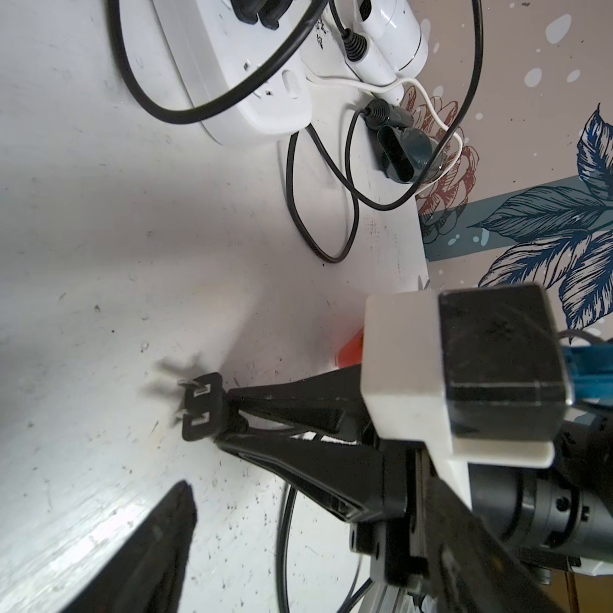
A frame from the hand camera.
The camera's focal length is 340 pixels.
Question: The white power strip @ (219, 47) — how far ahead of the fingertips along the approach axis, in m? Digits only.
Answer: 0.15

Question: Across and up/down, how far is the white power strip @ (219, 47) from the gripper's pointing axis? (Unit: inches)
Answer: left 2, then up 5

